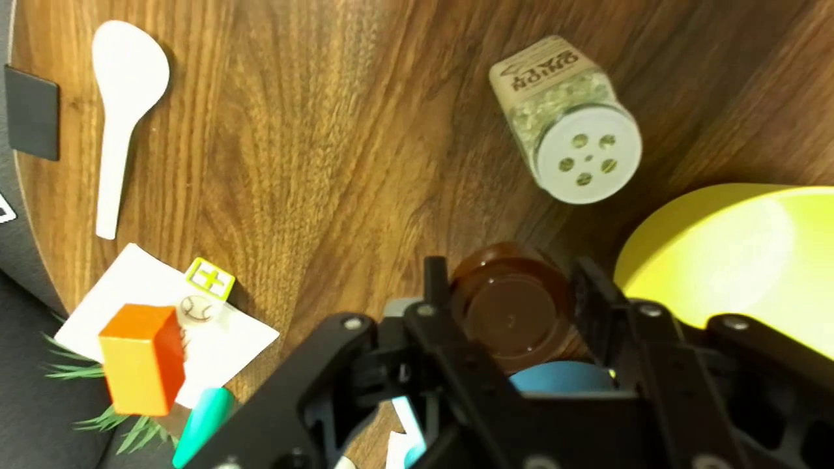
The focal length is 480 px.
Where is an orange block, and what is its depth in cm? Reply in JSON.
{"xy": [140, 339], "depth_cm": 25.3}
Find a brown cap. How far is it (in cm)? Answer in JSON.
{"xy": [511, 298], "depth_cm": 16.0}
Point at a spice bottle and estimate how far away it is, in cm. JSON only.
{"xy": [571, 122], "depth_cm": 17.7}
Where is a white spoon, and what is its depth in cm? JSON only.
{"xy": [131, 69], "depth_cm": 25.4}
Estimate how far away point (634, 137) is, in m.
0.179
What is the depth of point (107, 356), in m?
0.257
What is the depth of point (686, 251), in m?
0.326
